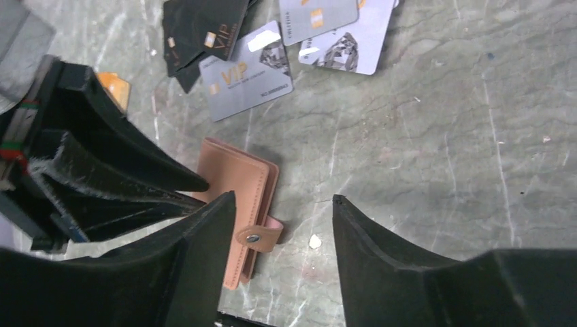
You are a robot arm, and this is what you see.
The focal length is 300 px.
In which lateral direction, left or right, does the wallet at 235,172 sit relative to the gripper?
left
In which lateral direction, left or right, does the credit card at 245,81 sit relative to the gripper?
left
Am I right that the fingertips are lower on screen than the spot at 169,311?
no
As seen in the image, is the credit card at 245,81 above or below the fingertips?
above
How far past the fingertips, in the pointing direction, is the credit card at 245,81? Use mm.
118 millimeters
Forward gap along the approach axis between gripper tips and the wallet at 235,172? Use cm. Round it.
6 centimeters
